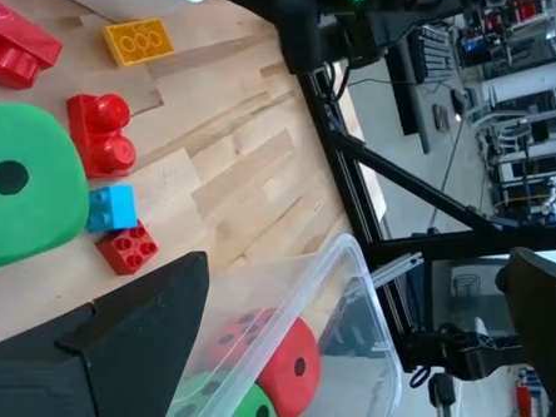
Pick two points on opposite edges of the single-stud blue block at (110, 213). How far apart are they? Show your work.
Physical span ≈ 3.1 cm
Edge pixels: (107, 187), (112, 229)
Span in the image = √((112 - 107)² + (229 - 187)²) = 42 px
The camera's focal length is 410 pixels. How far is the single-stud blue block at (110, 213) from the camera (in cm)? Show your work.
Depth = focal length · physical span / span in the image = 410 · 3.1 / 42 = 30.3 cm
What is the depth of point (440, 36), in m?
1.199
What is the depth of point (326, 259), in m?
0.319
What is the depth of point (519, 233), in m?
0.602
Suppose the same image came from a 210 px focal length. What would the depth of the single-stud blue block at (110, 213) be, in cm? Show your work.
Depth = focal length · physical span / span in the image = 210 · 3.1 / 42 = 15.5 cm
